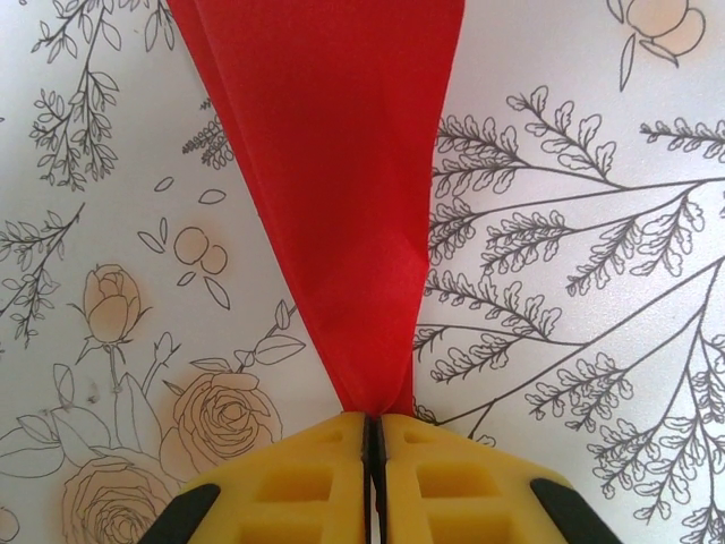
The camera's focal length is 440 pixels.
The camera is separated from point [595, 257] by 8cm.
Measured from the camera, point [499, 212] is 8cm away.
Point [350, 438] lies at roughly 8cm from the camera.
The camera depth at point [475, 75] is 8cm.
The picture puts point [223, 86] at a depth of 9cm.
